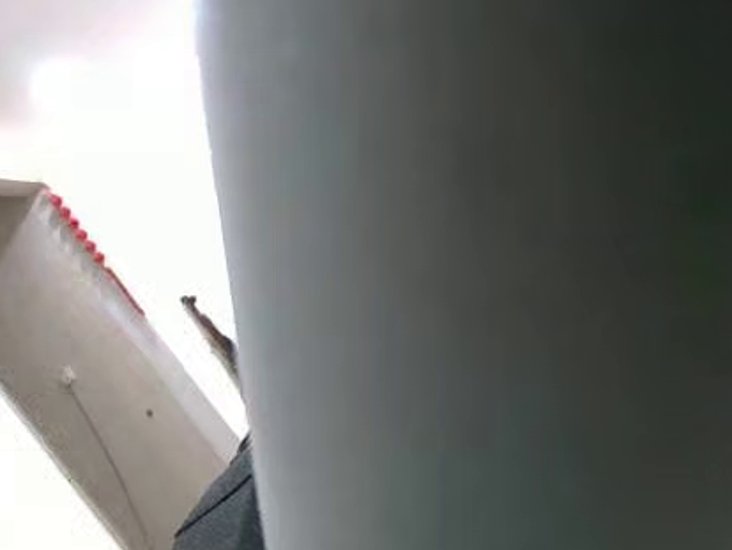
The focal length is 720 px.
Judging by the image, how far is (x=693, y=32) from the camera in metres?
0.064

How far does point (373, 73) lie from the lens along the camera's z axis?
69 mm

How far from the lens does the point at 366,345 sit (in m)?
0.074

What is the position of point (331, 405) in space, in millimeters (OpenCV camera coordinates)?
(-4, 14, 78)

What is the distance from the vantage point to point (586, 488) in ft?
0.234

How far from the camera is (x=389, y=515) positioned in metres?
0.078

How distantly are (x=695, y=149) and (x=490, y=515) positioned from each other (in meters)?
0.041

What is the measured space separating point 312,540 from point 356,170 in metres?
0.047

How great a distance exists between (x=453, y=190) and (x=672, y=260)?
22 millimetres

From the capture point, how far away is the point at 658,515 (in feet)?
0.233

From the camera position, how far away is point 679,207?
6.6cm

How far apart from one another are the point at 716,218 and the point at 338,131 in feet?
0.120

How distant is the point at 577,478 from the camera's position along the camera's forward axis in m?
0.071

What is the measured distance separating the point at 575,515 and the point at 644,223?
3.0 centimetres

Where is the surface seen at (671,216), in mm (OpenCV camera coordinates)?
(29, -5, 67)

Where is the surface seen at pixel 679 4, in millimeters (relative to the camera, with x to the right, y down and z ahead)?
(28, -24, 64)

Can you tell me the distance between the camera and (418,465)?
2.93 inches

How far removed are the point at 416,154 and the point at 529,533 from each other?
0.132 ft
